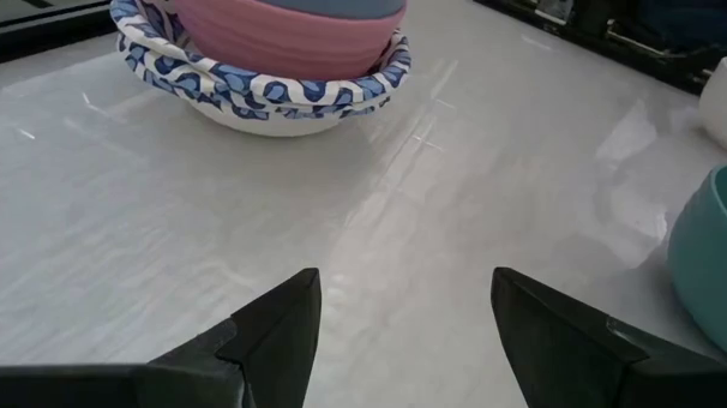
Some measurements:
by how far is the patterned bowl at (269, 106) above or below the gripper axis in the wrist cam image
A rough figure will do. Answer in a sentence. In the tool frame, the up-or-down offset from the tool line to the patterned bowl at (269, 106) is 43 mm up.
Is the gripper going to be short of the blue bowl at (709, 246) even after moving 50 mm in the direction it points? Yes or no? yes
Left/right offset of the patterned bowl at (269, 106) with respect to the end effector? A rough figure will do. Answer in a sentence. The horizontal offset in the image from the tool tip to the patterned bowl at (269, 106) is 58 mm left.
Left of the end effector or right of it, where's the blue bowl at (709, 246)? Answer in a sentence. Aligning the TCP with the blue bowl at (709, 246) requires a shift to the right.
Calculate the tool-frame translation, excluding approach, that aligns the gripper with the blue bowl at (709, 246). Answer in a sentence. In gripper coordinates, pointing the fingers straight at the blue bowl at (709, 246) calls for a shift of 179 mm right and 33 mm down.
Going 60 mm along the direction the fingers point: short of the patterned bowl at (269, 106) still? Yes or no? yes
